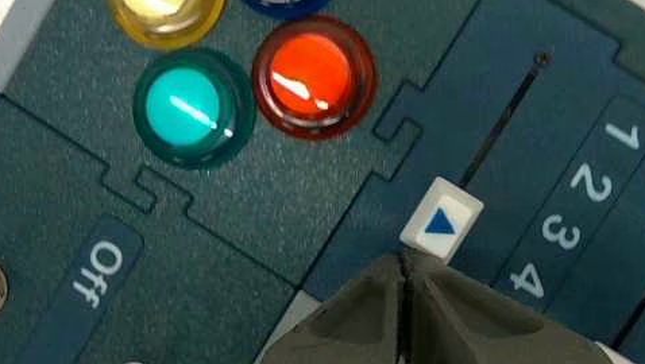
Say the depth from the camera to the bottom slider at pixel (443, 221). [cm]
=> It's about 14.7 centimeters away.
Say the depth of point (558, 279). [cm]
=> It's about 14.5 centimeters away.
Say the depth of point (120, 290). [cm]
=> It's about 16.3 centimeters away.
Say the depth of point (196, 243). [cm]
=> It's about 15.9 centimeters away.
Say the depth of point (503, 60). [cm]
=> It's about 14.4 centimeters away.
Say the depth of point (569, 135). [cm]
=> It's about 14.3 centimeters away.
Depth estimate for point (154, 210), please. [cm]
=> Estimated at 16.1 centimeters.
